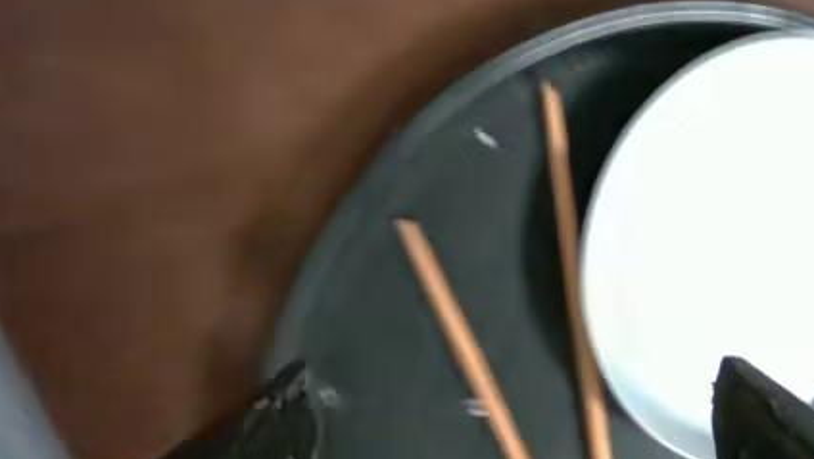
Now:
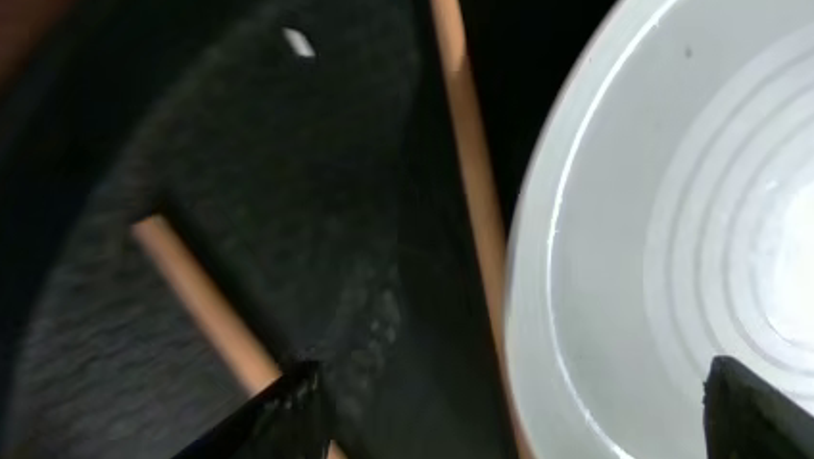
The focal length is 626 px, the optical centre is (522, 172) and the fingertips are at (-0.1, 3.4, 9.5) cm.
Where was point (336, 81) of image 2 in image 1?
[502, 158]
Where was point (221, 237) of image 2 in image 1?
[440, 232]
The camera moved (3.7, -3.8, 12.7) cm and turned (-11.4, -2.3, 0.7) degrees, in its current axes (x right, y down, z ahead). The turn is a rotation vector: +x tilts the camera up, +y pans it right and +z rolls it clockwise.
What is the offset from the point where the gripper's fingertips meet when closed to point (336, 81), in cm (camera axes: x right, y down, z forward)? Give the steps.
Match in image 1: (502, 158)
Lens distortion: small
Corrected for the turn = (502, 158) rotated by (11.4, 2.3, -0.7) degrees = (526, 31)
Parallax in x = 526 - 336 = 190 px
Pixels from centre = 526 - 522 = 4 px
Depth = (focal length * move right - pixels from centre * move ahead) / parallax = (626 * 3.7 - 4 * 12.7) / 190 = (2316.2 - 50.8) / 190 = 2265.4 / 190 = 11.9 cm
Right of the camera = (x - centre x) * depth / focal length = (336 - 522) * 11.9 / 626 = -3.5 cm
Down from the camera = (y - centre y) * depth / focal length = (81 - 172) * 11.9 / 626 = -1.7 cm
From the fingertips = (right, down, depth) - fingertips = (-3.5, -1.7, 11.9) - (-0.1, 3.4, 9.5) = (-3.4, -5.1, 2.4) cm
Between the fingers? no
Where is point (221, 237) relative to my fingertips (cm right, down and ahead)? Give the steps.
Match in image 1: (440, 232)
Lens distortion: small
Corrected for the turn = (440, 232) rotated by (11.4, 2.3, -0.7) degrees = (465, 108)
Parallax in x = 465 - 221 = 244 px
Pixels from centre = 465 - 522 = -57 px
Depth = (focal length * move right - pixels from centre * move ahead) / parallax = (626 * 3.7 - (-57) * 12.7) / 244 = (2316.2 - (-723.9)) / 244 = 3040.1 / 244 = 12.5 cm
Right of the camera = (x - centre x) * depth / focal length = (221 - 522) * 12.5 / 626 = -6.0 cm
Down from the camera = (y - centre y) * depth / focal length = (237 - 172) * 12.5 / 626 = 1.3 cm
From the fingertips = (right, down, depth) - fingertips = (-6.0, 1.3, 12.5) - (-0.1, 3.4, 9.5) = (-5.9, -2.1, 3.0) cm
Between the fingers? no
